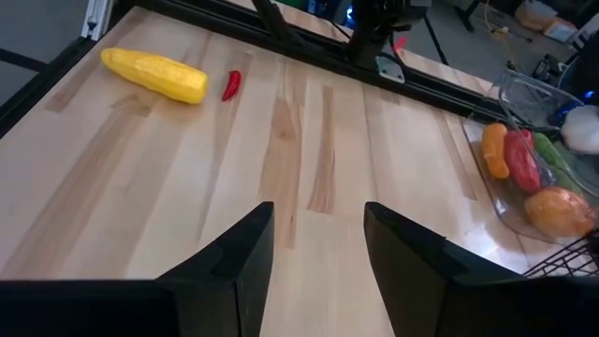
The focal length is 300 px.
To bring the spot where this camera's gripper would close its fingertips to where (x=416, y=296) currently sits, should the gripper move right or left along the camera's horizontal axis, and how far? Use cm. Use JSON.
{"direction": "right", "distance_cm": 1.9}

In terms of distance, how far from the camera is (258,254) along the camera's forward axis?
0.076 m

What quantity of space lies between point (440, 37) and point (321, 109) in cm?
346.1

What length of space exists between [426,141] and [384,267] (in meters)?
0.427

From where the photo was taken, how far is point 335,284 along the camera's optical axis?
0.282 metres

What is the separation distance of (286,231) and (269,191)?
0.157ft

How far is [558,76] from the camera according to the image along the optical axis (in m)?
3.372

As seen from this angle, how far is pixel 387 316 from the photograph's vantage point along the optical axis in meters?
0.278

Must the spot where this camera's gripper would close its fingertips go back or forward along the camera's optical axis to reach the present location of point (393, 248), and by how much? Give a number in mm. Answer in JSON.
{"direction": "back", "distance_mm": 23}

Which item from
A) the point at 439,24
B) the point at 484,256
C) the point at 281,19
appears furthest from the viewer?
the point at 439,24

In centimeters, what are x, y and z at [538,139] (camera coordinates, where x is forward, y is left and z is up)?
(50.9, -40.9, 4.6)

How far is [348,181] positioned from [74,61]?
1.135 feet

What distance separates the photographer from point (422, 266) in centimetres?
7.1

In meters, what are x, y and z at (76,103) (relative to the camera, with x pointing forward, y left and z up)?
(0.310, 0.227, 0.064)

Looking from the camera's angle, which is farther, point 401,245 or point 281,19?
point 281,19

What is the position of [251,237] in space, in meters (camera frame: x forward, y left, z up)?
(0.077, 0.012, -0.018)

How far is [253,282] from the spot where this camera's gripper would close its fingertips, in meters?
0.044

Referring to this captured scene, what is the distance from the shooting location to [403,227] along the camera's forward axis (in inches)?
3.33

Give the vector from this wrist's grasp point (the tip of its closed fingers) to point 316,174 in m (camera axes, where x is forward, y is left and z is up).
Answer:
(0.250, -0.012, 0.009)

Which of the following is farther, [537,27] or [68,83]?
[537,27]

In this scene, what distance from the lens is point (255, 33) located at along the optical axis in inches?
18.72

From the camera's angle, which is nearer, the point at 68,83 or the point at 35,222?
the point at 35,222

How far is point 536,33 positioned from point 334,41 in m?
5.837

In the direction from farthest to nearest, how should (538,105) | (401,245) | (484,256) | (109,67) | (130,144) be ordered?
1. (538,105)
2. (484,256)
3. (109,67)
4. (130,144)
5. (401,245)

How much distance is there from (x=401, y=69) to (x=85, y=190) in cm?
50.8

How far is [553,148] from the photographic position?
47.5 centimetres

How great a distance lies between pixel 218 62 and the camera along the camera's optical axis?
42.9cm
